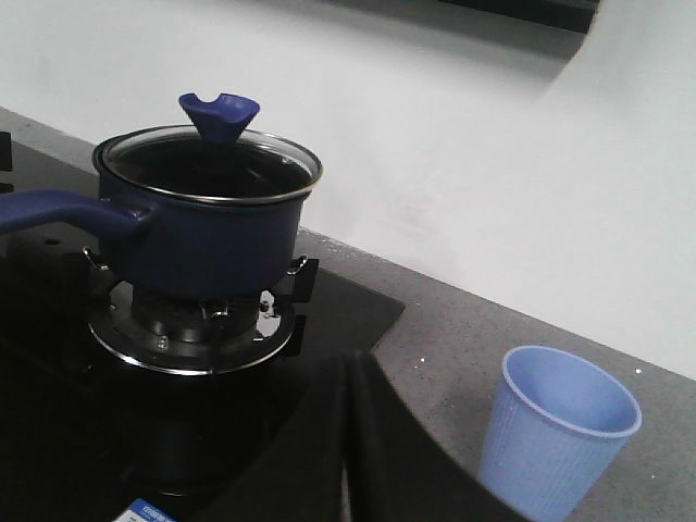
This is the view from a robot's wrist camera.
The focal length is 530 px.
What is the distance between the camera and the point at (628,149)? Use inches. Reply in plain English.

In this image, the depth of the point at (628,149) is roughly 20.3in.

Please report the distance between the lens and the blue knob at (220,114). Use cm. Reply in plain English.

Relative to the camera, the blue knob at (220,114) sits at a depth of 40.4cm.

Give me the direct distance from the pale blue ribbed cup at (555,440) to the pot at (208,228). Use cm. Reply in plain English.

Measured in 3D, the distance from the pale blue ribbed cup at (555,440) to the pot at (208,228) is 25.4cm.

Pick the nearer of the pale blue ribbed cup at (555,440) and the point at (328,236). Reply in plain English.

When the pale blue ribbed cup at (555,440) and the point at (328,236) are compared by distance to the camera, the closer is the pale blue ribbed cup at (555,440).

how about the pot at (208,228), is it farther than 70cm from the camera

nope

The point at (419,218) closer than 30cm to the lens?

nope

